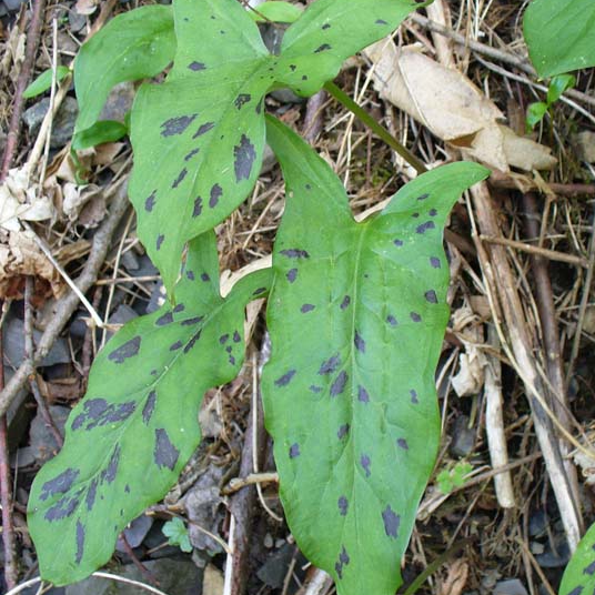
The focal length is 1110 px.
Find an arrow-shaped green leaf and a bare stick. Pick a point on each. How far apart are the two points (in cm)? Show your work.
Arrow-shaped green leaf: pixel (138, 420), depth ≈ 31.4 cm
Bare stick: pixel (496, 426), depth ≈ 36.5 cm
Difference in the image plane ≈ 10.9 cm
Depth difference = 36.5 - 31.4 = 5.1 cm
Distance = √(difference in the image plane² + depth difference²) = √(10.9² + 5.1²) = 12.0 cm
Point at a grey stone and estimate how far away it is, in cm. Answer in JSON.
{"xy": [58, 123], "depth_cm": 41.9}
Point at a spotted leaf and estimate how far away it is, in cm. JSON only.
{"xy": [356, 367], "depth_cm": 29.5}
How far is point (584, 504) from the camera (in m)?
0.353
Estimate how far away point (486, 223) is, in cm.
37.0
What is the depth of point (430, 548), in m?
0.366
